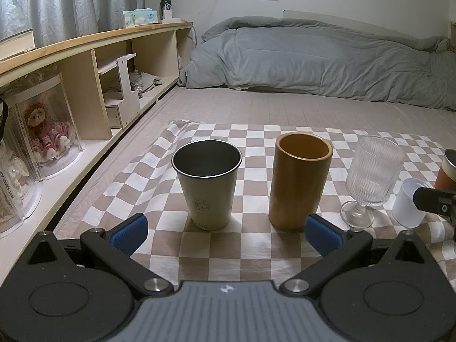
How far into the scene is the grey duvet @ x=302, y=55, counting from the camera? The grey duvet @ x=302, y=55 appears at a camera distance of 104.9 centimeters.
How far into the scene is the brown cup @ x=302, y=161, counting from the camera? The brown cup @ x=302, y=161 appears at a camera distance of 25.1 centimeters.
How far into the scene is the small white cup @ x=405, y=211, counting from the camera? The small white cup @ x=405, y=211 appears at a camera distance of 28.7 centimeters.
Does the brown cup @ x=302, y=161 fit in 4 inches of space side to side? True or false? true
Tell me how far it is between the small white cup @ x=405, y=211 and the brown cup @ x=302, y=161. The brown cup @ x=302, y=161 lies at a distance from the small white cup @ x=405, y=211 of about 21.3 centimeters.
